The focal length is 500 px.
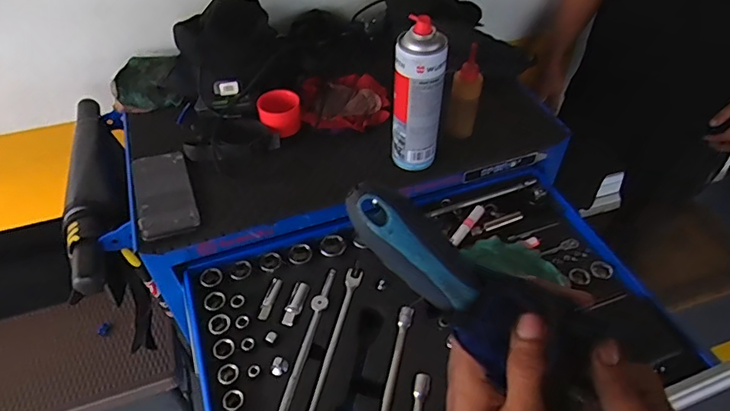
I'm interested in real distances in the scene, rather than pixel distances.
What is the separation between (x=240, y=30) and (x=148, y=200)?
1.127 feet

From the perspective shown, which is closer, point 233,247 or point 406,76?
point 406,76

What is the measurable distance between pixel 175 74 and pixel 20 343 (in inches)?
35.18

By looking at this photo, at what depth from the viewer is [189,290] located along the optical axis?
2.198 feet

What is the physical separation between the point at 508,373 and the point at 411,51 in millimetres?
444

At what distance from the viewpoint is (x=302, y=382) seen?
0.61m

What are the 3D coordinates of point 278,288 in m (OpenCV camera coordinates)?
(-0.122, 0.116, 0.696)

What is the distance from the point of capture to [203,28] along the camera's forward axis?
804 mm

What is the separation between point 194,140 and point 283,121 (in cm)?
14.0

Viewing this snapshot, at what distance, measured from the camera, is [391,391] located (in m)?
0.61

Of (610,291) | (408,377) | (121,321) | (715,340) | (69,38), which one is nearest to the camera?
(408,377)

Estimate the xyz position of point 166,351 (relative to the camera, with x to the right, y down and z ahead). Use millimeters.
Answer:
(-453, 331, 1127)

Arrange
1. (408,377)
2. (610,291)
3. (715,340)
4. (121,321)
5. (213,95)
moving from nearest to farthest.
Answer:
(408,377)
(610,291)
(213,95)
(121,321)
(715,340)

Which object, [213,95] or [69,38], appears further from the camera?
[69,38]

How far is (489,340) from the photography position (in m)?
0.28

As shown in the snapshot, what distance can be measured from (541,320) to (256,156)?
1.826 ft

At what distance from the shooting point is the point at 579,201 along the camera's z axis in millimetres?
1911

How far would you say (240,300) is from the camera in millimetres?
676

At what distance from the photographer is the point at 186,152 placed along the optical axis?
75.9cm

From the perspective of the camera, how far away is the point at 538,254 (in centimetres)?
74.5

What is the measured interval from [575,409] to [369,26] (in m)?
0.79

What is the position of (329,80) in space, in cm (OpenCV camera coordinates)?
(-6.6, -23.0, 91.4)
